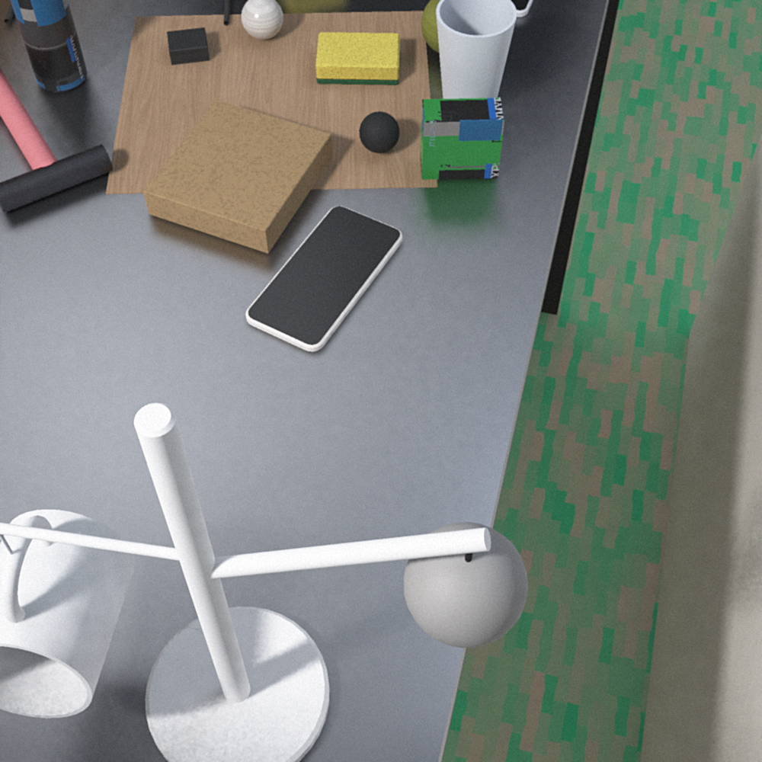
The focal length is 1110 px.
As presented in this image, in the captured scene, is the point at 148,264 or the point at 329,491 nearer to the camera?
the point at 329,491

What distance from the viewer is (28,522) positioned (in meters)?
0.637

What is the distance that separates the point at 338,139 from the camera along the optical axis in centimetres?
110.4

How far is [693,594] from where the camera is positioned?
147.9 centimetres

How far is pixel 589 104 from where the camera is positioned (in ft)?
5.666

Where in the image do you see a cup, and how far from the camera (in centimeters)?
(472, 54), 104.6 centimeters

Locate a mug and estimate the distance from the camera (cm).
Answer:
(57, 615), 63.9 cm

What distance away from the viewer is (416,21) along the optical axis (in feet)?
3.985

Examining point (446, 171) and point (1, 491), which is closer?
point (1, 491)

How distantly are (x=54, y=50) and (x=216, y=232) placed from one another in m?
0.271

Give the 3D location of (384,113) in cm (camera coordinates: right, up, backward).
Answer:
(0.3, 25.9, -107.1)

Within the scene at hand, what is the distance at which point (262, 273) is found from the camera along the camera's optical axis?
1002 mm

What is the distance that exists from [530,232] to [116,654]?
526mm

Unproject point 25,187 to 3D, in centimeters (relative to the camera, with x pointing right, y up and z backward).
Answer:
(-33.2, 18.0, -103.4)

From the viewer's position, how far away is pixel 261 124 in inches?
42.21

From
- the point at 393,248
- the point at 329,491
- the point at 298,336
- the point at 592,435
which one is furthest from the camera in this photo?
the point at 592,435

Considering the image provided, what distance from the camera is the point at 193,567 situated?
0.588 metres

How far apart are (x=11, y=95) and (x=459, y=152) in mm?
453

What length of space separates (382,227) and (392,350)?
0.137 m
